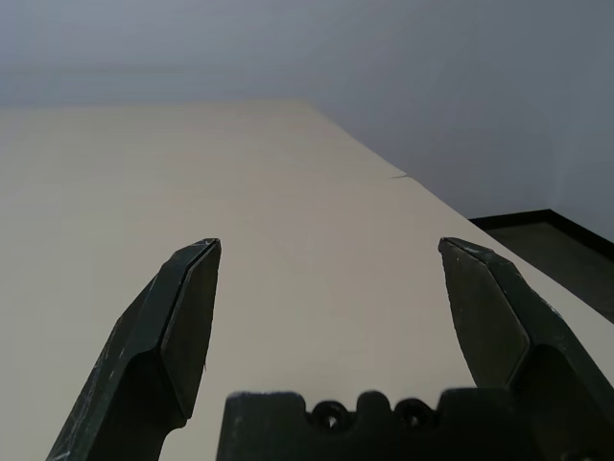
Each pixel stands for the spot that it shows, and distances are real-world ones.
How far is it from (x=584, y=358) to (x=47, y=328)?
284mm

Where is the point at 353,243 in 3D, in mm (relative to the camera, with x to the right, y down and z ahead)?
(47, 12, 341)

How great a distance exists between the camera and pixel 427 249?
331mm

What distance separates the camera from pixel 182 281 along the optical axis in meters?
0.091

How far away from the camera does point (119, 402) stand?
66 millimetres

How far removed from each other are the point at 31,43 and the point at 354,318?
2.730 feet

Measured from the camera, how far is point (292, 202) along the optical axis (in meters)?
0.422

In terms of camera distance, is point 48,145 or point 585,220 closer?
point 48,145

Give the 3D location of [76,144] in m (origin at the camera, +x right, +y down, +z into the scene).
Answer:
(-0.367, -0.139, 0.613)

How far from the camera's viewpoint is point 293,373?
8.41 inches

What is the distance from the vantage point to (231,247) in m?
0.336

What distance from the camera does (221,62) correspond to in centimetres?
85.9

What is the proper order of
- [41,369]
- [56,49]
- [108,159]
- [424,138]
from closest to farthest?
[41,369], [108,159], [56,49], [424,138]

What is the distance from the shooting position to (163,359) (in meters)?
0.075

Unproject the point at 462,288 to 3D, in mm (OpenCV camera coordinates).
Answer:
(45, 16, 105)

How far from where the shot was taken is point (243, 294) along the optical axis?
0.277m

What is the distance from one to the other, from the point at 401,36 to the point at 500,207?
0.801 m

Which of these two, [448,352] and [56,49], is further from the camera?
[56,49]

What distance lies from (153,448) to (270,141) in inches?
23.08

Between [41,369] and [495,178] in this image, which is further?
[495,178]

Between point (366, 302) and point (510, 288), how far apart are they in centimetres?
18.6

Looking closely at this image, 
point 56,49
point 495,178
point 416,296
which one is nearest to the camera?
point 416,296

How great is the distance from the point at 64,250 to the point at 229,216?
15.0cm
